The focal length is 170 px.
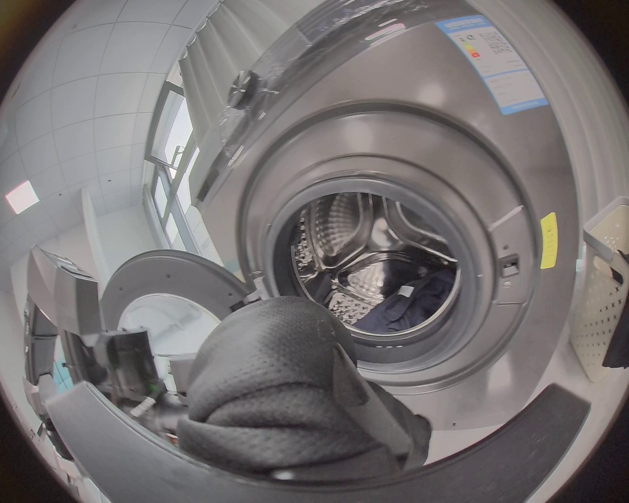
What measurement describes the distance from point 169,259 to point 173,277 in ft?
0.118

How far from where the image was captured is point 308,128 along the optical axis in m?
0.166

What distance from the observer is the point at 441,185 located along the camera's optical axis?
12.4cm

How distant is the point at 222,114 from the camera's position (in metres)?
0.213

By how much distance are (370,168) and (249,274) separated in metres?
0.295

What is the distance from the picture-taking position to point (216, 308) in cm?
28.7

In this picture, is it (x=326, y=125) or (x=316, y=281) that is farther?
(x=316, y=281)

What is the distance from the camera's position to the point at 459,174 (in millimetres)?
111

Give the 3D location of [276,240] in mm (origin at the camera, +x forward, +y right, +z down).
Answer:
(260, -60, -17)

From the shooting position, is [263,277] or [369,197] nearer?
[263,277]

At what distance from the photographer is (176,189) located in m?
2.043

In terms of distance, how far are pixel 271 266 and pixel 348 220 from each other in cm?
29.8

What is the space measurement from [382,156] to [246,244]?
10.49 inches

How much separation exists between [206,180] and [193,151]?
6.360ft

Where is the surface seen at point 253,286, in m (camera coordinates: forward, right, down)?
(0.343, -0.130, 0.074)

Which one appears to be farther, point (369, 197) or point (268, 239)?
point (369, 197)

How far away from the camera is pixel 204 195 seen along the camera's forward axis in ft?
1.016

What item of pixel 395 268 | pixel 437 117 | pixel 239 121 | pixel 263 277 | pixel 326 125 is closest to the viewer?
pixel 437 117

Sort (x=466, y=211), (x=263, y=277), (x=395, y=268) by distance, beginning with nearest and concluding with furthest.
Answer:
1. (x=466, y=211)
2. (x=263, y=277)
3. (x=395, y=268)

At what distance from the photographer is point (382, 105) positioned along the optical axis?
0.384 feet

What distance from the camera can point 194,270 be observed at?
276 millimetres

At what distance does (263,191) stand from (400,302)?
41.2cm

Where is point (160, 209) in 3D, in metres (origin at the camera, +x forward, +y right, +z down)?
(2.538, -3.008, -0.820)
